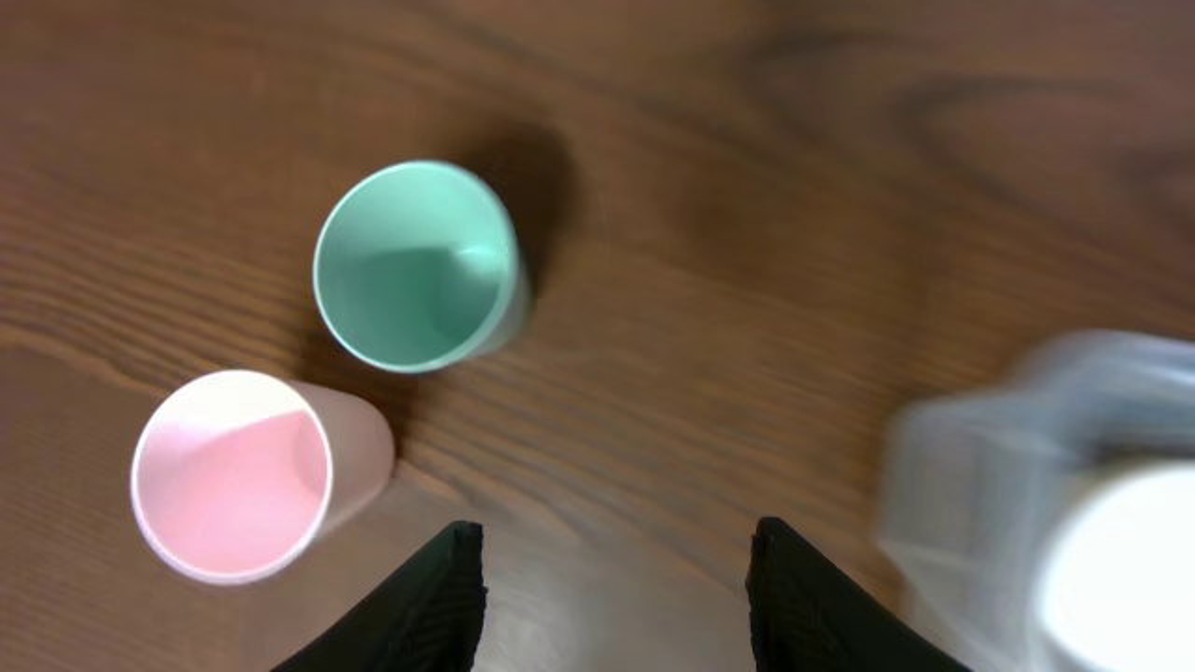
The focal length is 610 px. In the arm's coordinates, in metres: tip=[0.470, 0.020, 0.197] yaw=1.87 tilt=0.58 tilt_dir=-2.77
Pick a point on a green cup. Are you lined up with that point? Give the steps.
Green cup: pixel (421, 279)
Where the gripper would land: (619, 458)
Gap right in the picture: about -0.096 m
Gap up in the picture: about 0.085 m
Picture right, in the arm's axes = (cos(yaw), sin(yaw)) = (cos(1.87), sin(1.87)) = (-0.295, 0.956)
Picture up, in the arm's axes = (-sin(yaw), cos(yaw)) = (-0.956, -0.295)
Move = gap right * picture right + gap up * picture up = -0.096 * (-0.295, 0.956) + 0.085 * (-0.956, -0.295) = (-0.053, -0.117) m
New position = tip + move = (0.470, 0.020) + (-0.053, -0.117) = (0.417, -0.097) m
Length of the move = sqrt((-0.053)^2 + (-0.117)^2) = 0.128 m
Lined up (within 0.02 m)? 0.128 >= 0.02, so no
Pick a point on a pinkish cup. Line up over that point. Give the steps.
Pinkish cup: pixel (264, 458)
Where the gripper would land: (619, 458)
Gap right in the picture: about -0.167 m
Gap up in the picture: about -0.001 m
Picture right, in the arm's axes = (cos(yaw), sin(yaw)) = (cos(1.87), sin(1.87)) = (-0.295, 0.956)
Picture up, in the arm's axes = (-sin(yaw), cos(yaw)) = (-0.956, -0.295)
Move = gap right * picture right + gap up * picture up = -0.167 * (-0.295, 0.956) + (-0.001) * (-0.956, -0.295) = (0.050, -0.159) m
New position = tip + move = (0.470, 0.020) + (0.050, -0.159) = (0.520, -0.139) m
Length of the move = sqrt(0.050^2 + (-0.159)^2) = 0.167 m
Lined up already (within 0.02 m)? 0.167 >= 0.02, so no
